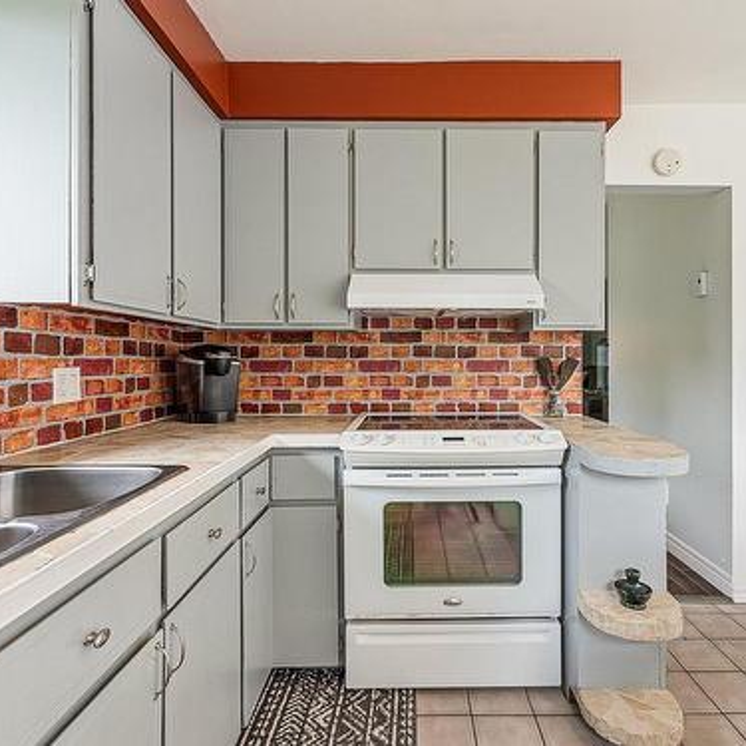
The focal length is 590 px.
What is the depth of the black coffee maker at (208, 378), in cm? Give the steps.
Endpoints: (208, 344), (208, 422)
True size ≈ 31.5 cm
Size in pixels = 422 - 344 = 78 px
Depth = focal length * true size / size in pixels = 590 * 31.5 / 78 = 238.3 cm
